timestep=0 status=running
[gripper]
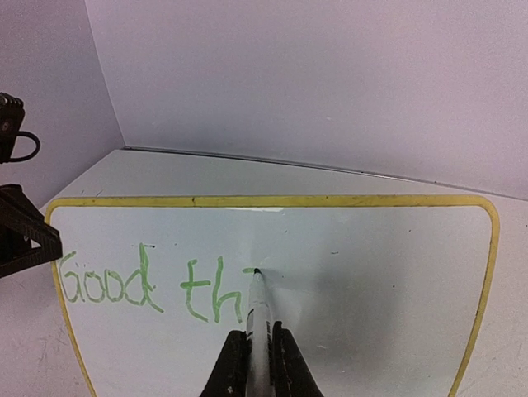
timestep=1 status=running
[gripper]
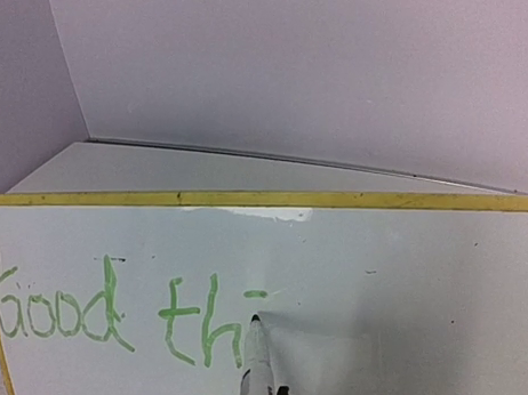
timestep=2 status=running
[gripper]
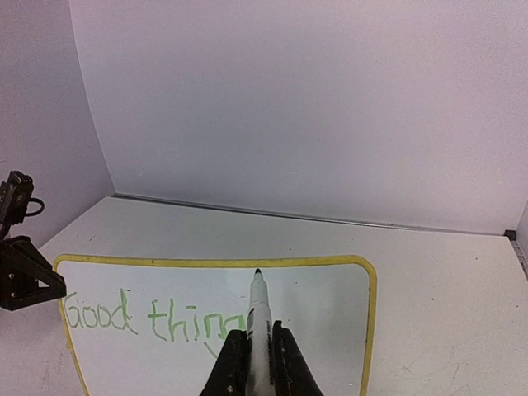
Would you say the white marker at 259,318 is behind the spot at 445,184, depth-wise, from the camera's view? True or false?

False.

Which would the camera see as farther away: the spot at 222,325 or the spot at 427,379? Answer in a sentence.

Between the spot at 222,325 and the spot at 427,379, the object deeper in the scene is the spot at 427,379.

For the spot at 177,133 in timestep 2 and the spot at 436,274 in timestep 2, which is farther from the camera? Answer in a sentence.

Of the spot at 177,133 in timestep 2 and the spot at 436,274 in timestep 2, the one farther from the camera is the spot at 177,133 in timestep 2.

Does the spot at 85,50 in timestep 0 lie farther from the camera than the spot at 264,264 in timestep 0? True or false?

True.

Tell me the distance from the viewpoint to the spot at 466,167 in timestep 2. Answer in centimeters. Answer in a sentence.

The estimated depth of the spot at 466,167 in timestep 2 from the camera is 45.1 cm.

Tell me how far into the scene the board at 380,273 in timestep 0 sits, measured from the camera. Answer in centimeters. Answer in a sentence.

In camera coordinates, the board at 380,273 in timestep 0 has a depth of 13.5 cm.

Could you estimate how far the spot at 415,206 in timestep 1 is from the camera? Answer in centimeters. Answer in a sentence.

The distance from the camera to the spot at 415,206 in timestep 1 is 13.4 cm.

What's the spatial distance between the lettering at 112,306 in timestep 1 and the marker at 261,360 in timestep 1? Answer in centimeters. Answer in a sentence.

The direct distance between the lettering at 112,306 in timestep 1 and the marker at 261,360 in timestep 1 works out to 8.1 cm.

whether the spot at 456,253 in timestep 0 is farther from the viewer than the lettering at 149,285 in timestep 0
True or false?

False.

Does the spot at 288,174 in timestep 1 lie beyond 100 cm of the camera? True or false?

False.

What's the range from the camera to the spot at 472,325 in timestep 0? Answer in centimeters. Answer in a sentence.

The camera is separated from the spot at 472,325 in timestep 0 by 12.7 cm.

